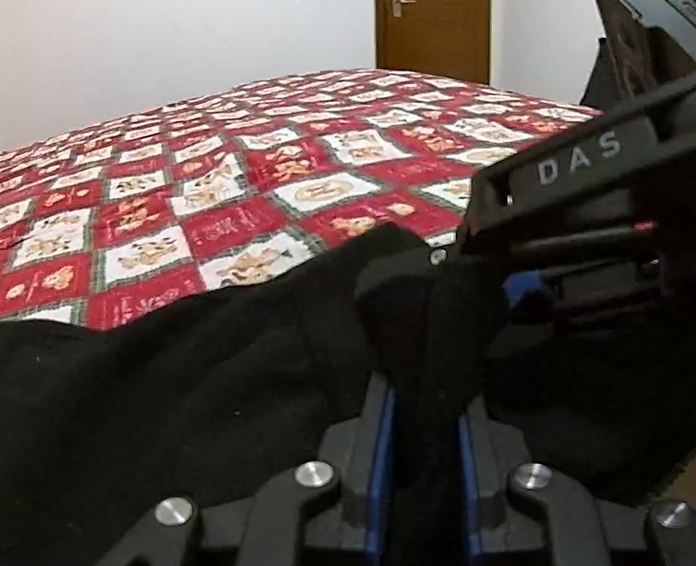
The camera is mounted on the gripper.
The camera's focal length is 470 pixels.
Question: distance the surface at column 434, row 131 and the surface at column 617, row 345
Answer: 49.5 cm

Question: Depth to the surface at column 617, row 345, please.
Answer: 15.9 cm

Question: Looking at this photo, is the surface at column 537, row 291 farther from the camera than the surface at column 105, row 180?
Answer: no

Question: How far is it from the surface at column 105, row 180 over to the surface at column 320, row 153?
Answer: 30.6 cm

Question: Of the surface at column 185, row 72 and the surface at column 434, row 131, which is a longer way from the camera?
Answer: the surface at column 185, row 72

